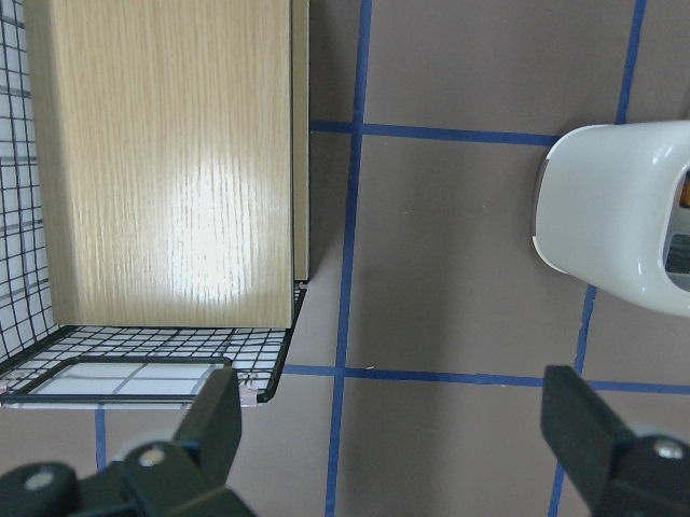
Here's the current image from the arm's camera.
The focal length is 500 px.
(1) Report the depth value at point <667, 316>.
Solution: 49.3 cm or so.
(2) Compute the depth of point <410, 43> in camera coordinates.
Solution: 45.6 cm, roughly.
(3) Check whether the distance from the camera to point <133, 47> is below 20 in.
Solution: Yes.
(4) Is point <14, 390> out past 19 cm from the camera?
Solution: Yes.
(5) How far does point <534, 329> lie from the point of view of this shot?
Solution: Maybe 49.3 cm.
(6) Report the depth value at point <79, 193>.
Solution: The camera is 36.7 cm from point <79, 193>.
